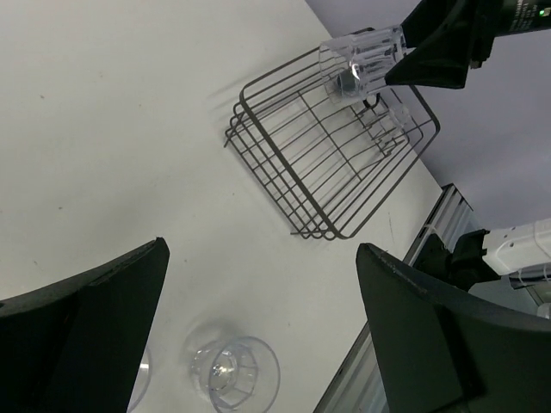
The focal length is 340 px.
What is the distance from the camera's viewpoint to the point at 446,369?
0.239 feet

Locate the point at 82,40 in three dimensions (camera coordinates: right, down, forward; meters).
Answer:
(-0.266, -0.234, 0.462)

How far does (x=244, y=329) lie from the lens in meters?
0.46

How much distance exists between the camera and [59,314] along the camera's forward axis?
0.253ft

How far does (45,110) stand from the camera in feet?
1.34

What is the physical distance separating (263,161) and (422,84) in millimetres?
274

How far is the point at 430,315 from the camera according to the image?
3.18 inches

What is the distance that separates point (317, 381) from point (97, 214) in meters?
0.38

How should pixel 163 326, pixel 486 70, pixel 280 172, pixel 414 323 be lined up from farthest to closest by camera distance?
pixel 486 70, pixel 280 172, pixel 163 326, pixel 414 323

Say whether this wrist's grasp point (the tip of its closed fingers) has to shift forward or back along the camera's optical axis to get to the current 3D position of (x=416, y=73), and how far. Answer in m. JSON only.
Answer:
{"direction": "forward", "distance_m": 0.205}

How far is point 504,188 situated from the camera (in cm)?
79.1

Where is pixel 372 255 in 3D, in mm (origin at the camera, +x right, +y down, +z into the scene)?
(38, 18, 131)

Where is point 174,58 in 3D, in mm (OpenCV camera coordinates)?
(-159, -238, 532)

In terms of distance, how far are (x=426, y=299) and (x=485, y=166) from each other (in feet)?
2.78

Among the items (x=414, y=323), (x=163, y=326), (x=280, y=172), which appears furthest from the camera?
(x=280, y=172)

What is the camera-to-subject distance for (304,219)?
57.2cm

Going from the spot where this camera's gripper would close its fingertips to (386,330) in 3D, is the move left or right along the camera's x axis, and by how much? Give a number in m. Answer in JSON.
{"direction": "right", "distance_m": 0.044}

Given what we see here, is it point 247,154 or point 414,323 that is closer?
point 414,323

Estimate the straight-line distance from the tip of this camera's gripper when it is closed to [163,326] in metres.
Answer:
0.31

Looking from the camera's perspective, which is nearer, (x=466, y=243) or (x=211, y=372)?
(x=211, y=372)

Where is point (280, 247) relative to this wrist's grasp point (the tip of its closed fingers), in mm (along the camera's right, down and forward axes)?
(15, 43, 379)

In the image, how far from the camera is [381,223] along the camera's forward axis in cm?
67.0

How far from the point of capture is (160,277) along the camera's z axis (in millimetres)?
143

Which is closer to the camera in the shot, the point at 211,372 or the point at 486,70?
the point at 211,372

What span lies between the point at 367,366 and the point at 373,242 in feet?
0.72

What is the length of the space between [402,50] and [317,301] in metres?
0.37

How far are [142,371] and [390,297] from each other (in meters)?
0.36
